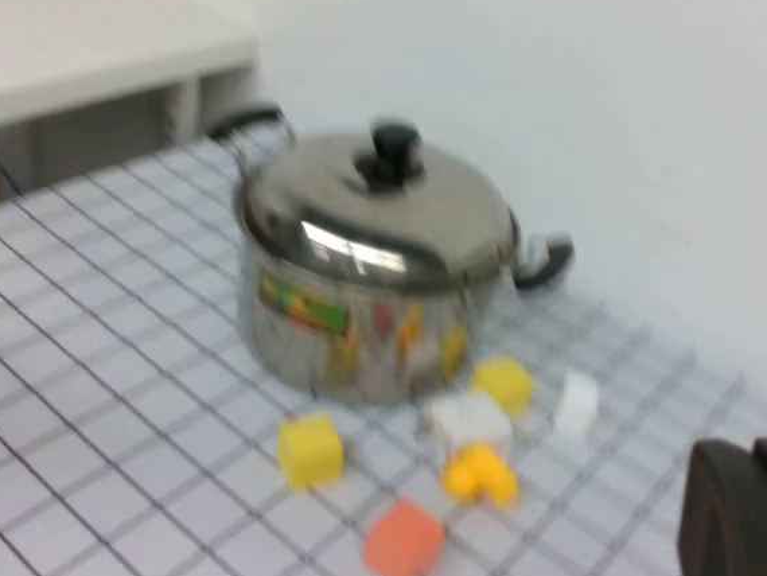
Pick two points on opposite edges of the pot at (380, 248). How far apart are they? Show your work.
Real size ≈ 22.0 cm
Edges: (265, 364), (429, 145)
Size in pixels = √((429 − 265)² + (364 − 145)²) = 274 px
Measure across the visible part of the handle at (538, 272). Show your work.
Real size ≈ 5.6 cm
Edges: (518, 290), (572, 244)
Size in pixels = √((572 − 518)² + (290 − 244)²) = 71 px
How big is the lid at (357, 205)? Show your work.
Real size ≈ 20.0 cm
Edges: (245, 205), (505, 205)
Size in pixels = 505 − 245 = 260 px
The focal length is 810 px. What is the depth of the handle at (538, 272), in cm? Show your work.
Depth = focal length × real size ÷ size in pixels = 810 × 5.6 ÷ 71 = 63.9 cm
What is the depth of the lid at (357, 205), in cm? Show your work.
Depth = focal length × real size ÷ size in pixels = 810 × 20.0 ÷ 260 = 62.3 cm
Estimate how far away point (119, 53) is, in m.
0.940
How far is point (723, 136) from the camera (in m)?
0.708
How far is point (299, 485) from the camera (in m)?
0.563
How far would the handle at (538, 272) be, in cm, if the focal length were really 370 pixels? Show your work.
Depth = focal length × real size ÷ size in pixels = 370 × 5.6 ÷ 71 = 29.2 cm
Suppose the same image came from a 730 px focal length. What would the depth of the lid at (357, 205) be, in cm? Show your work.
Depth = focal length × real size ÷ size in pixels = 730 × 20.0 ÷ 260 = 56.2 cm
